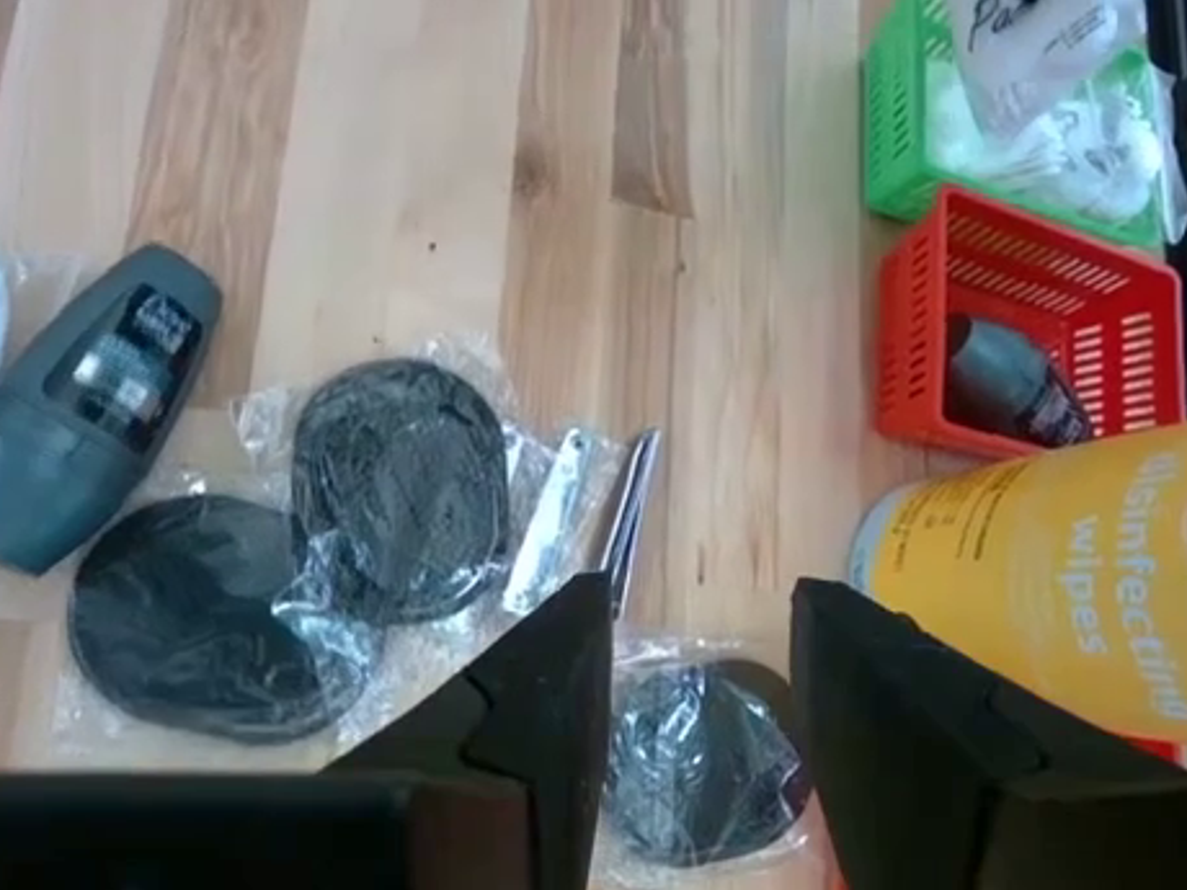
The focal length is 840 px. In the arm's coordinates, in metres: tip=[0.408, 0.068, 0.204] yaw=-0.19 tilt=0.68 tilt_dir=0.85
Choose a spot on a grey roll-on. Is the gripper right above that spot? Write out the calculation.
Grey roll-on: pixel (68, 432)
Spot straight below the gripper: (432, 629)
Offset right in the image: about -0.111 m
Offset up in the image: about 0.053 m
Image right, in the arm's axes = (cos(yaw), sin(yaw)) = (cos(-0.19), sin(-0.19)) = (0.982, -0.189)
Image up, in the arm's axes = (-sin(yaw), cos(yaw)) = (0.189, 0.982)
Move = offset right * image right + offset up * image up = -0.111 * (0.982, -0.189) + 0.053 * (0.189, 0.982) = (-0.099, 0.073) m
New position = tip + move = (0.408, 0.068) + (-0.099, 0.073) = (0.309, 0.141) m
Length of the move = sqrt((-0.099)^2 + 0.073^2) = 0.123 m
Lined up (within 0.02 m)? 0.123 >= 0.02, so no
